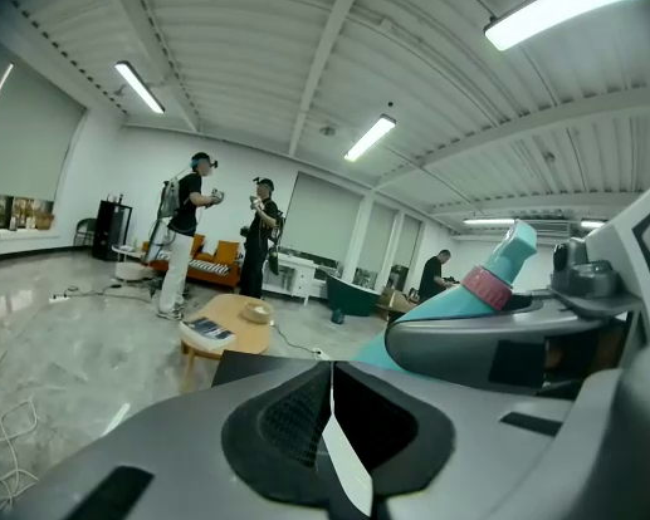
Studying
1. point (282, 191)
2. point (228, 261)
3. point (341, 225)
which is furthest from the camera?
point (341, 225)

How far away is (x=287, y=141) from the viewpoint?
10.496ft

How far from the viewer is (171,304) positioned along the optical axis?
165.0 centimetres

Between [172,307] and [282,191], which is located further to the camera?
[282,191]

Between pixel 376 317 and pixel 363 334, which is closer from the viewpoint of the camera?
pixel 363 334

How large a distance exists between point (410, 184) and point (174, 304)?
4300mm

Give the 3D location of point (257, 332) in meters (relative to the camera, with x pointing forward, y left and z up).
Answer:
(1.098, 0.425, -0.447)

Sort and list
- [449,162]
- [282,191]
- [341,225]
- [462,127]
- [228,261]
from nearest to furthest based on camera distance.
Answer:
[462,127] < [449,162] < [228,261] < [282,191] < [341,225]

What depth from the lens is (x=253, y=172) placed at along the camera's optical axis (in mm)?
3346

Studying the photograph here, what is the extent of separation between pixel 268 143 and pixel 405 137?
2.403 m

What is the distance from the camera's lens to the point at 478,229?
4184mm

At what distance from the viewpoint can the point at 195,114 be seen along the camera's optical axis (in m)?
2.453

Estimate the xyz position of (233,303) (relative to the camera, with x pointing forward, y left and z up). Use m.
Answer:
(1.439, 0.749, -0.348)

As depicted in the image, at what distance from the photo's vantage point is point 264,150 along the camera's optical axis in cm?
322.6

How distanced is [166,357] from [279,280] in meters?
2.407

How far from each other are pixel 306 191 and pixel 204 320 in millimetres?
3337

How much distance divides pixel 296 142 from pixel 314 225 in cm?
163.1

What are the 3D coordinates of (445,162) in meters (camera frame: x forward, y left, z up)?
(2.197, -1.645, 1.364)

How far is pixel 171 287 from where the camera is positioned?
5.359 feet

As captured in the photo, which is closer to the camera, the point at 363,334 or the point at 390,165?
the point at 363,334

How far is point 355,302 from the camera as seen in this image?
11.366 feet

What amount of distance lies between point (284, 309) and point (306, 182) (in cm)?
254.1

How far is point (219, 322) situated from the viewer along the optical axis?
1062 millimetres
